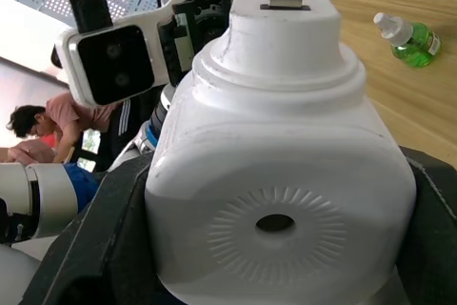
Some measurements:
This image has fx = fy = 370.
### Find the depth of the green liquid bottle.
388 millimetres

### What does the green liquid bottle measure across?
40 millimetres

